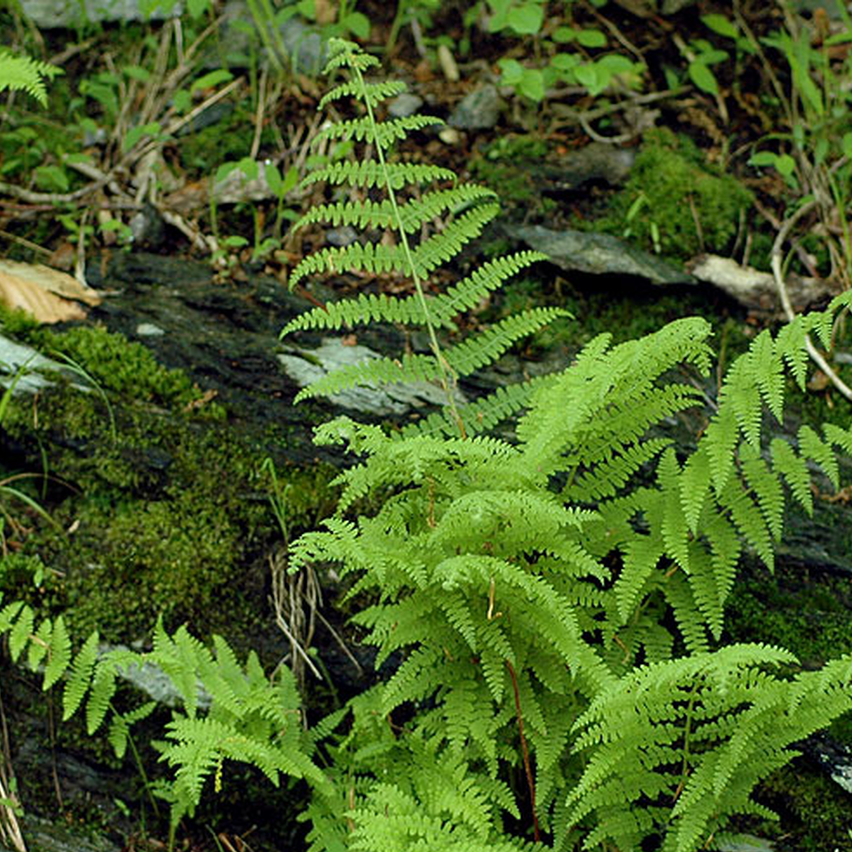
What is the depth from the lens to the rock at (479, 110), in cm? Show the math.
Edge pixels: (453, 107), (503, 107)
Real size across the view ≈ 23.3 cm
Size in pixels = 503 - 453 = 50 px
Focal length ≈ 1130 px
Distance = focal length · real size / size in pixels = 1130 · 23.3 / 50 = 526.6 cm
